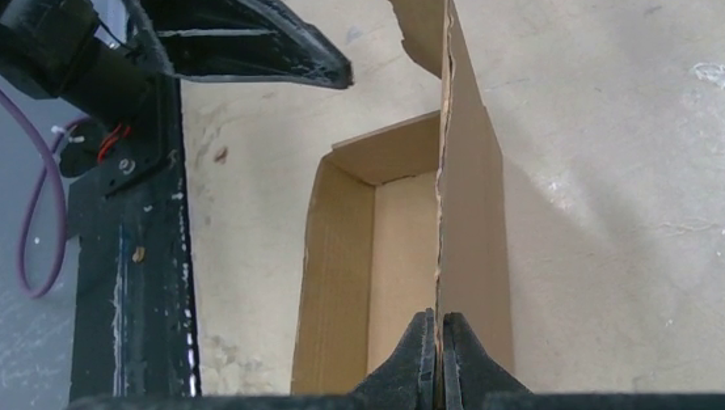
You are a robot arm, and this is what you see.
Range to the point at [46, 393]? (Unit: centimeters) Roughly 47 centimetres.
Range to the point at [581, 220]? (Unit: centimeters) Roughly 30 centimetres.
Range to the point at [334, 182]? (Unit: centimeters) Roughly 35 centimetres.
